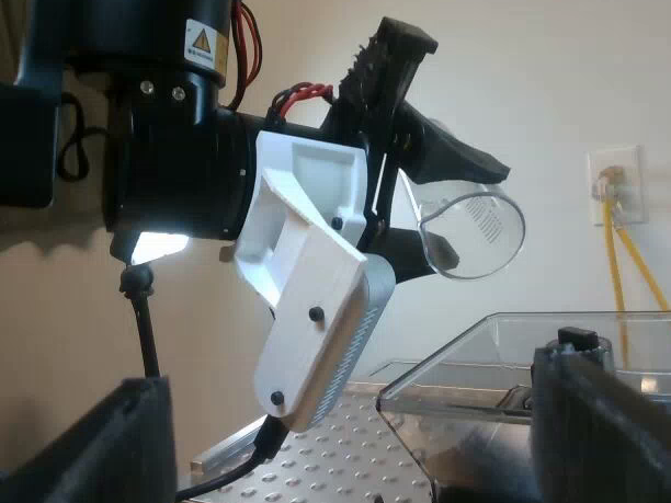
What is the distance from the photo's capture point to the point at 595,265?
1097 mm

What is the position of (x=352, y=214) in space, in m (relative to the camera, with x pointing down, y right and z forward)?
(-0.016, 0.007, 0.292)

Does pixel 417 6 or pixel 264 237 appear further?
pixel 417 6

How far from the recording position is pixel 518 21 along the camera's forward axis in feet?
3.74

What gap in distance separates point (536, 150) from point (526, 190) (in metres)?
0.07

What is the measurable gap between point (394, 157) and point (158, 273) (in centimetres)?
147.7

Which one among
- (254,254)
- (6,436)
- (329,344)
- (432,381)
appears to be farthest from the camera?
(6,436)

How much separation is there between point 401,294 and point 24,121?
1.09 m

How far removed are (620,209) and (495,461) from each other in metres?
0.88

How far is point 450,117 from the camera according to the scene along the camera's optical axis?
121.8 centimetres

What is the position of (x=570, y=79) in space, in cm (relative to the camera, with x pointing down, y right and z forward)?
(-28.1, 38.4, 110.1)

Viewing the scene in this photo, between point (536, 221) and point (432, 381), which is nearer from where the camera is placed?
point (432, 381)

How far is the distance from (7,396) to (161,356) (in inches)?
32.49

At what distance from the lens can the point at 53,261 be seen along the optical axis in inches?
78.83

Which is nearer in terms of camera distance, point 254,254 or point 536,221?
point 254,254

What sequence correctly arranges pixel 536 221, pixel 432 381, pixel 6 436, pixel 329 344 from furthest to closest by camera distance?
pixel 6 436
pixel 536 221
pixel 432 381
pixel 329 344

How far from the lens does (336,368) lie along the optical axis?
25.2cm

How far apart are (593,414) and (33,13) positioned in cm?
23.9

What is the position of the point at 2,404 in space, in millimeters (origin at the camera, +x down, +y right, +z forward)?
(510, -1104, 2249)

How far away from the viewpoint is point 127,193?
0.27m

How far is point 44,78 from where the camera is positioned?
25.1 cm

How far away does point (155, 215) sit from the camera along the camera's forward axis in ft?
0.92

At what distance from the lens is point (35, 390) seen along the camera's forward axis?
6.999 ft
